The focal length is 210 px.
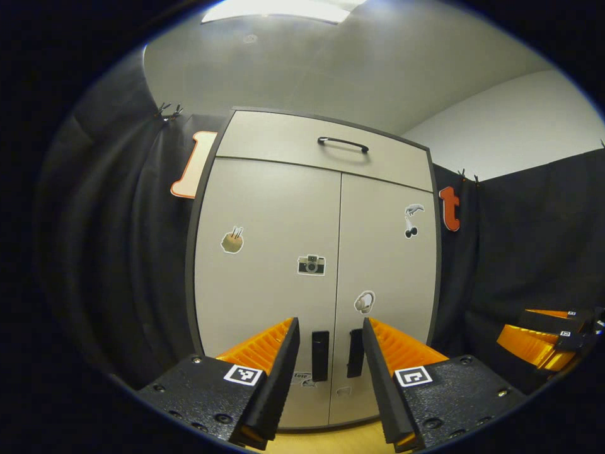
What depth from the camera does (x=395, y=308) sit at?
346 mm

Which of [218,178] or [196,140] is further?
[196,140]

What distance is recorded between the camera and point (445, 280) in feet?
2.892

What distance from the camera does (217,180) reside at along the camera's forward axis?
34.1 centimetres

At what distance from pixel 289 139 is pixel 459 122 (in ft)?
9.689

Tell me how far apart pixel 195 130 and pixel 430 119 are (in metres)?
3.367

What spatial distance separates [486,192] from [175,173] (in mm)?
1816

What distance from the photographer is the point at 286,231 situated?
1.135ft

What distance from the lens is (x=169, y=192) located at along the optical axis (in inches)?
26.45

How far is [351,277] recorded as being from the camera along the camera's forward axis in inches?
13.66

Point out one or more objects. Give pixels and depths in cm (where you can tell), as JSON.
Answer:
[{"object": "yellow floor", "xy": [334, 441]}, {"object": "curved handle", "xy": [344, 141], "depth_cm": 39.8}, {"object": "shoe cabinet", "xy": [315, 265], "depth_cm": 34.2}]

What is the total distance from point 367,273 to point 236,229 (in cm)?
25.4

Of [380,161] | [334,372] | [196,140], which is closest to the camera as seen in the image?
[334,372]

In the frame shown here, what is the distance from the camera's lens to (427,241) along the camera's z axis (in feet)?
1.278

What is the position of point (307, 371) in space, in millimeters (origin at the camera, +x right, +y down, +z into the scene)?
(-4, 312, 292)

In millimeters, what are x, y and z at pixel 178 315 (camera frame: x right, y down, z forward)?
(-488, 367, 591)

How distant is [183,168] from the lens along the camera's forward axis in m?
0.716
